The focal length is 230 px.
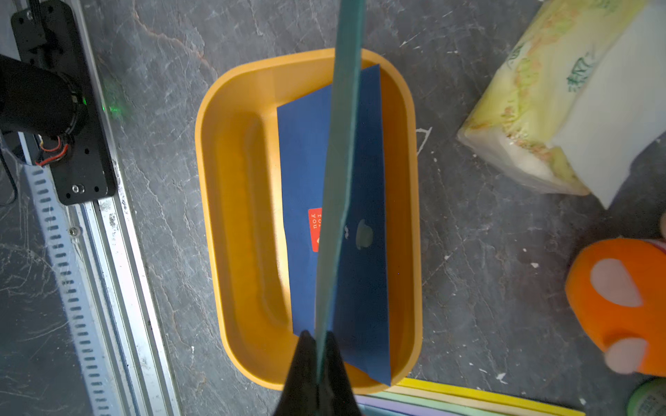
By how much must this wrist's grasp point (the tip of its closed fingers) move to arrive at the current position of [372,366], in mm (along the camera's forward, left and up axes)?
(88, -38, -66)

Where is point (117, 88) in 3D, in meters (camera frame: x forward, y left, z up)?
(0.256, 0.226, 0.123)

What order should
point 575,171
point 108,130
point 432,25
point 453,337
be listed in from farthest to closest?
point 108,130 → point 453,337 → point 432,25 → point 575,171

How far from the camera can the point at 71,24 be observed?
0.250 meters

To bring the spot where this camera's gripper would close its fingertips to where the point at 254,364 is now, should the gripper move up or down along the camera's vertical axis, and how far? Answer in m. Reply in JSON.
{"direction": "down", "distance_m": 0.079}

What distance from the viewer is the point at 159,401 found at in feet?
0.981

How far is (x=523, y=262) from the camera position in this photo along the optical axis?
22.0cm

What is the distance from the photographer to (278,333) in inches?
9.71

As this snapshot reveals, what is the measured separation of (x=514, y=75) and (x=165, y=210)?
34.7 centimetres

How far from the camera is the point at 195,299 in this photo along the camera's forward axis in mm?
274

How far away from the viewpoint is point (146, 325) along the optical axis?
28.8 cm

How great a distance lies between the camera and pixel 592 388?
0.738ft

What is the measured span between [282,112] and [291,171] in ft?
0.177

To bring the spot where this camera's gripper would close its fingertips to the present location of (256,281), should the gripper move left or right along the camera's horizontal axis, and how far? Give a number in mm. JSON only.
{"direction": "left", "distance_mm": 70}

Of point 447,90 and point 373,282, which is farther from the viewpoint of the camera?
point 447,90

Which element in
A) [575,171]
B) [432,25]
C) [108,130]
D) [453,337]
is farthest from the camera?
[108,130]

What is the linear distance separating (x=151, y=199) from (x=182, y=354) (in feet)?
0.587

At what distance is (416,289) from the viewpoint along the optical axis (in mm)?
171

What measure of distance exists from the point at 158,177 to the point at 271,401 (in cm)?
27.5

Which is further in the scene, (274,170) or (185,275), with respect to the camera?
(185,275)

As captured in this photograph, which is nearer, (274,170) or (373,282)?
(373,282)

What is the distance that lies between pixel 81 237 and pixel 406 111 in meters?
0.383

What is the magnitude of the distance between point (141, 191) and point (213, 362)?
0.207 metres

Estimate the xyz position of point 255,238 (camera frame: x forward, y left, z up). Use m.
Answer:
(0.245, 0.070, -0.030)

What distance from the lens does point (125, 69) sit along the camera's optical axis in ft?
0.829

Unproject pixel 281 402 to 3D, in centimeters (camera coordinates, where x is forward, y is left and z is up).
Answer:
(6.5, 1.1, -5.0)

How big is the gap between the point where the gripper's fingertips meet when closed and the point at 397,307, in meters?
0.117
